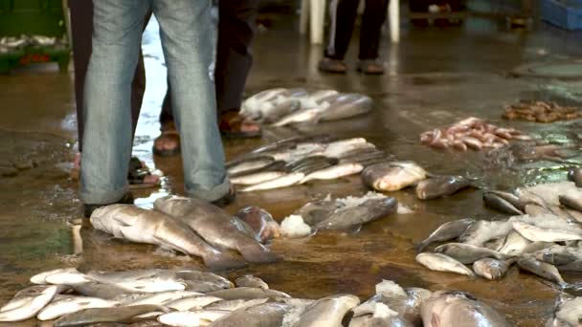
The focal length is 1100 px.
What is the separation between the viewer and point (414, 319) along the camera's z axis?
3.60 meters

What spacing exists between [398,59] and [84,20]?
5293 millimetres

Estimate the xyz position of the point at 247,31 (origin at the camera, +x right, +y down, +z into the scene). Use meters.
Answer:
(-0.26, -0.80, 6.60)

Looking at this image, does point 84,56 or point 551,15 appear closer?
point 84,56

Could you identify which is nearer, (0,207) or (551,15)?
(0,207)

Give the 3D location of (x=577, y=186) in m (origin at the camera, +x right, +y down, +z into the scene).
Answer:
(1.37, 0.11, 5.27)

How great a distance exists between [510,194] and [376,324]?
1868 millimetres

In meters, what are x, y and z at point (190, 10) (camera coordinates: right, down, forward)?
(-0.44, -0.66, 4.78)

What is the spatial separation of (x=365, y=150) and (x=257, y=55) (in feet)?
14.3

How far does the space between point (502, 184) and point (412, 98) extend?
2482 millimetres

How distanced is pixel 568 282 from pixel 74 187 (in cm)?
261

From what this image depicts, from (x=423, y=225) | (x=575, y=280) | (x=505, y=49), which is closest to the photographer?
(x=575, y=280)

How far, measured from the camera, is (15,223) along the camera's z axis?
16.2 ft

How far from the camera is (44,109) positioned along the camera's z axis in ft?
25.0

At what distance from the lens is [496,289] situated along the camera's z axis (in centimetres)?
407

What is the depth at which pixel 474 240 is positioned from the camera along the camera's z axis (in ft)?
15.0

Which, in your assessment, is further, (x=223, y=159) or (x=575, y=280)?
(x=223, y=159)

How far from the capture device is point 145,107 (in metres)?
7.71

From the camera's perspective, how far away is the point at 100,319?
361 centimetres

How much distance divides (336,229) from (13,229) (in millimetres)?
1421

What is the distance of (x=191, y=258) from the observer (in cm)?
443

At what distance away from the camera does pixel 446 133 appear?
650 cm

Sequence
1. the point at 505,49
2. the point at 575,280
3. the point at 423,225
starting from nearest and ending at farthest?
the point at 575,280 → the point at 423,225 → the point at 505,49
